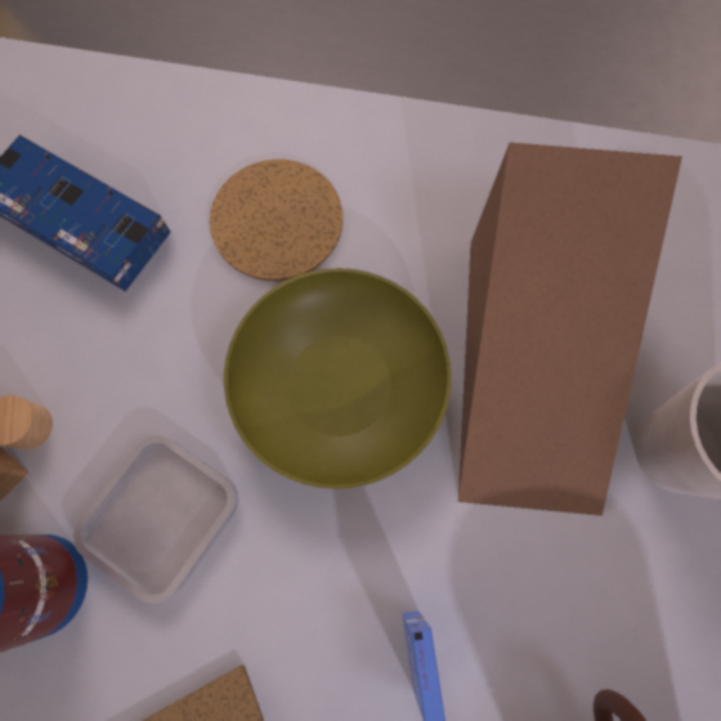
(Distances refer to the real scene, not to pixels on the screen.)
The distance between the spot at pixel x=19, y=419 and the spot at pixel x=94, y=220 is 14 cm.
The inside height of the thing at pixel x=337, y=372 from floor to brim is 3 cm.
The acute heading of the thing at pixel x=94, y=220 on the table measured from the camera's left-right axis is 31 deg.
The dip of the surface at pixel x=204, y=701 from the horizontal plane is 14 deg.
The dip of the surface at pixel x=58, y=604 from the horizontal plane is 90 deg.
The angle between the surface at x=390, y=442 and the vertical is 56 deg.
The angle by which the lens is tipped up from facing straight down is 16 deg.
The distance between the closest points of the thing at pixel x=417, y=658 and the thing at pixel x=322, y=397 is 8 cm.
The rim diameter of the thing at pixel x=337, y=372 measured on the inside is 14 cm.
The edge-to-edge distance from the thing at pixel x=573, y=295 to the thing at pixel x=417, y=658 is 7 cm.
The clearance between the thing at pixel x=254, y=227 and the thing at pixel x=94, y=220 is 3 cm.
